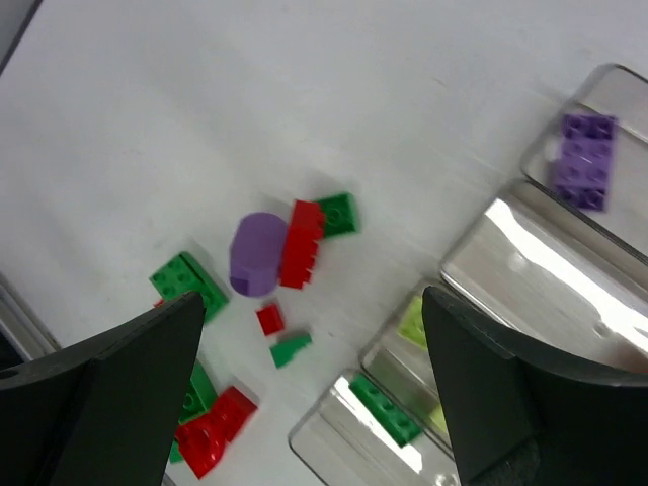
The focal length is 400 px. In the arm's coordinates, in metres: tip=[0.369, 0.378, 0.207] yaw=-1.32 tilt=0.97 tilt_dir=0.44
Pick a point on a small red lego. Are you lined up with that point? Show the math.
Small red lego: pixel (270, 319)
Spot straight below the gripper: (382, 283)
Gap right in the image ≈ -0.093 m
Gap up in the image ≈ -0.029 m
Image right, in the arm's axes = (cos(yaw), sin(yaw)) = (cos(-1.32), sin(-1.32)) = (0.248, -0.969)
Image up, in the arm's axes = (-sin(yaw), cos(yaw)) = (0.969, 0.248)
Move = gap right × image right + gap up × image up = -0.093 × (0.248, -0.969) + (-0.029) × (0.969, 0.248) = (-0.051, 0.083) m
Goal = tip + move = (0.369, 0.378) + (-0.051, 0.083) = (0.318, 0.461) m
Length of the move = √((-0.051)² + 0.083²) = 0.097 m
Lined up (within 0.02 m)? 0.097 ≥ 0.02, so no
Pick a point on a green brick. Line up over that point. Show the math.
Green brick: pixel (395, 420)
Spot straight below the gripper: (382, 283)
Gap right in the image ≈ 0.008 m
Gap up in the image ≈ -0.105 m
Image right, in the arm's axes = (cos(yaw), sin(yaw)) = (cos(-1.32), sin(-1.32)) = (0.248, -0.969)
Image up, in the arm's axes = (-sin(yaw), cos(yaw)) = (0.969, 0.248)
Move = gap right × image right + gap up × image up = 0.008 × (0.248, -0.969) + (-0.105) × (0.969, 0.248) = (-0.100, -0.034) m
Goal = tip + move = (0.369, 0.378) + (-0.100, -0.034) = (0.269, 0.344) m
Length of the move = √((-0.100)² + (-0.034)²) = 0.106 m
Lined up already (within 0.02 m)? 0.106 ≥ 0.02, so no
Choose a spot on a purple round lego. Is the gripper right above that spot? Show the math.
Purple round lego: pixel (257, 243)
Spot straight below the gripper: (382, 283)
Gap right in the image ≈ -0.086 m
Gap up in the image ≈ 0.031 m
Image right, in the arm's axes = (cos(yaw), sin(yaw)) = (cos(-1.32), sin(-1.32)) = (0.248, -0.969)
Image up, in the arm's axes = (-sin(yaw), cos(yaw)) = (0.969, 0.248)
Move = gap right × image right + gap up × image up = -0.086 × (0.248, -0.969) + 0.031 × (0.969, 0.248) = (0.009, 0.091) m
Goal = tip + move = (0.369, 0.378) + (0.009, 0.091) = (0.378, 0.469) m
Length of the move = √(0.009² + 0.091²) = 0.091 m
Lined up (within 0.02 m)? 0.091 ≥ 0.02, so no
